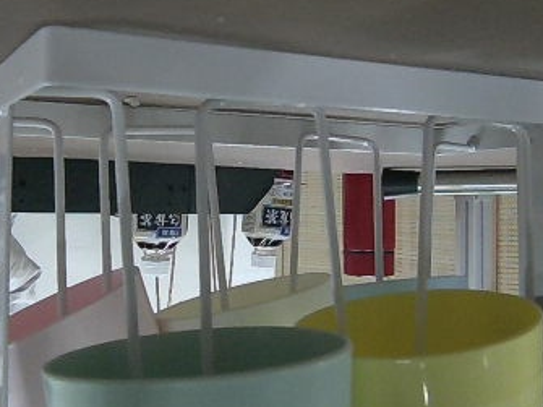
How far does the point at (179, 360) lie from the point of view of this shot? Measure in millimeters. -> Approximately 216 millimetres.
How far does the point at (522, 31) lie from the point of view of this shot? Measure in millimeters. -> Approximately 181 millimetres.
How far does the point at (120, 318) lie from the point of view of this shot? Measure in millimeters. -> Approximately 261 millimetres.
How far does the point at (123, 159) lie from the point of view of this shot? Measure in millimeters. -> Approximately 208 millimetres.
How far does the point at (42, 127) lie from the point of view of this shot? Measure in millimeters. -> Approximately 276 millimetres.
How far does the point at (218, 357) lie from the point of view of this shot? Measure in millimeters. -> Approximately 217 millimetres.
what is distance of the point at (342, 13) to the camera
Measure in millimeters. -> Its depth is about 164 millimetres.
